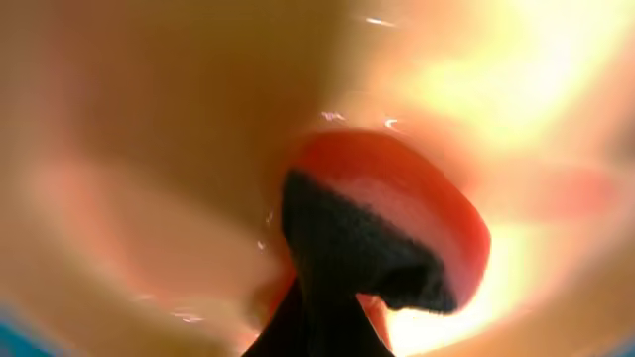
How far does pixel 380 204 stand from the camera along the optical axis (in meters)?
0.078

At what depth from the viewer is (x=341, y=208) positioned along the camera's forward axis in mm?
78

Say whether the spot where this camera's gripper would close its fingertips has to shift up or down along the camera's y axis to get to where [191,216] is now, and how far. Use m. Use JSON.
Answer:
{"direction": "up", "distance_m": 0.023}

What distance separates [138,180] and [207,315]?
5.3cm

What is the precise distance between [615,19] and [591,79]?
0.013 m

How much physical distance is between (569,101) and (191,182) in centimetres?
9.8

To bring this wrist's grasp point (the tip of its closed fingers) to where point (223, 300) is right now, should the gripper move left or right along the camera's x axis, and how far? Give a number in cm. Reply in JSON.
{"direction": "left", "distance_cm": 3.1}

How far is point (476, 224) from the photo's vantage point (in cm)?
9.6

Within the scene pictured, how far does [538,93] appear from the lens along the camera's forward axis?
0.077 metres

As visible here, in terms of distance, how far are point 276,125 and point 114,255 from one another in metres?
0.064

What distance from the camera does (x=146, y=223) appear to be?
9.1 cm

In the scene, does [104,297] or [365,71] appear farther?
[104,297]

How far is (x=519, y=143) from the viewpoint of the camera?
3.29 inches

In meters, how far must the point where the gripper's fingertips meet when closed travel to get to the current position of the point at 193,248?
0.039

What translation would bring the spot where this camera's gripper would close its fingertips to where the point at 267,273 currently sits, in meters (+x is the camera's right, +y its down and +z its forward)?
(-0.015, -0.004, 0.006)

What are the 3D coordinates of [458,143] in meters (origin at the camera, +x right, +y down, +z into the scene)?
(0.036, -0.010, 0.084)

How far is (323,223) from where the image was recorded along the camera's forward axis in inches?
3.12

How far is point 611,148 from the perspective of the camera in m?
0.084

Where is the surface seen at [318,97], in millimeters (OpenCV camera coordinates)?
(0, -19, 76)

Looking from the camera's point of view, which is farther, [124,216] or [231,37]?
[124,216]

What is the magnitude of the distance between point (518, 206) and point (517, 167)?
14 millimetres

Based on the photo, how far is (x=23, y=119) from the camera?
7.3cm

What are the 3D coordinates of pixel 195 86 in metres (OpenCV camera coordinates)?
(-0.028, -0.021, 0.073)
